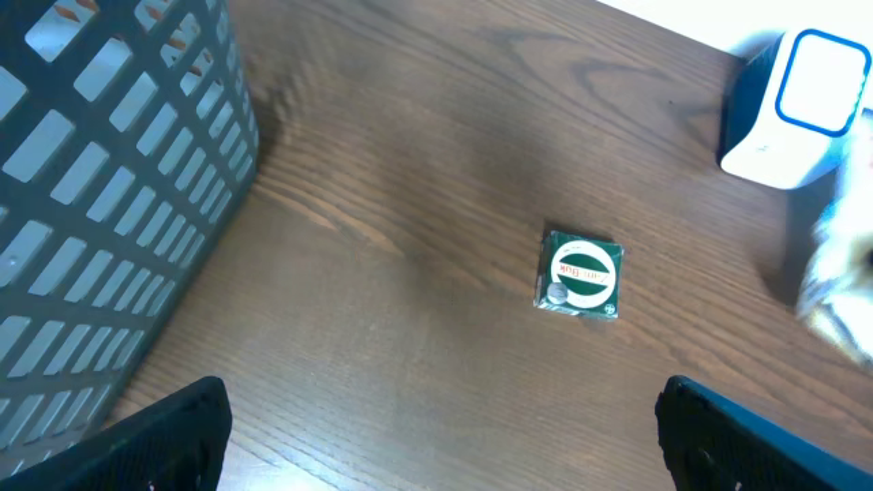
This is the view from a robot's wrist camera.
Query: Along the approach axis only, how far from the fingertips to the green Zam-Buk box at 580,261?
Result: 25.3 centimetres
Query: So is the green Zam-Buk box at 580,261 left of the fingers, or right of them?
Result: right
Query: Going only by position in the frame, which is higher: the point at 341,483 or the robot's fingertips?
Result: the robot's fingertips
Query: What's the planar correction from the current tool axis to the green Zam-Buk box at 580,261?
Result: right 11.6 centimetres, down 10.0 centimetres
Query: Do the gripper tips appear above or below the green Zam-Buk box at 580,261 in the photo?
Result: below
